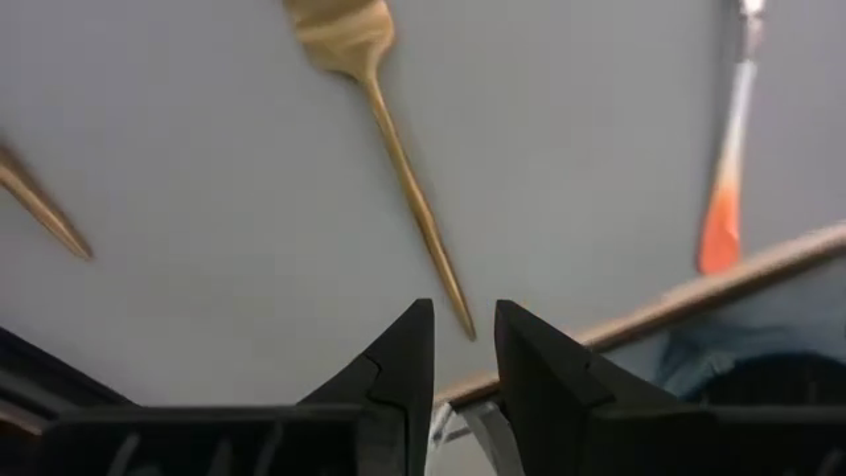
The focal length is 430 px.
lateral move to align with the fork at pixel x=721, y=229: Right: 123 mm
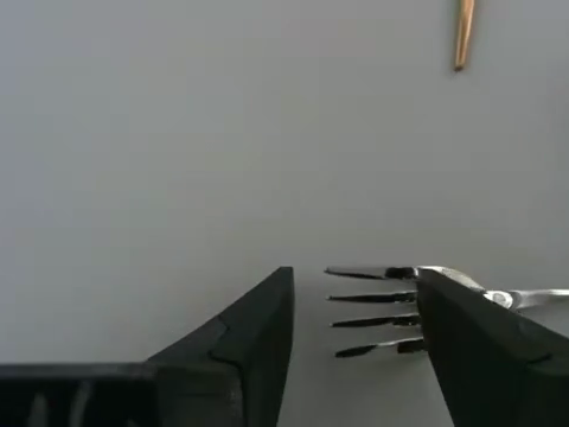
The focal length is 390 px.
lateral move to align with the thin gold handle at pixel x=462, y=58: Right: 46 mm
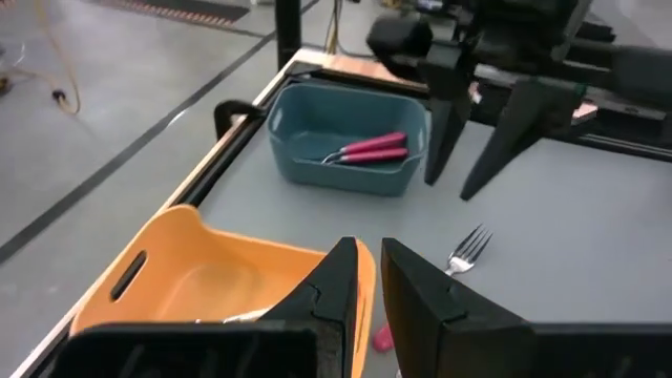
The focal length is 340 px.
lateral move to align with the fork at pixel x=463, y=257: Right: 132 mm
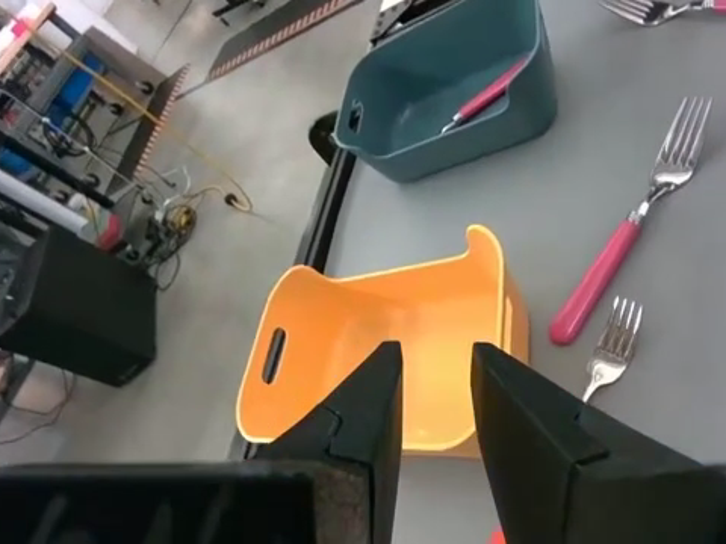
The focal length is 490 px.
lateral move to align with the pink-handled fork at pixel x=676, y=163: Right: 186 mm
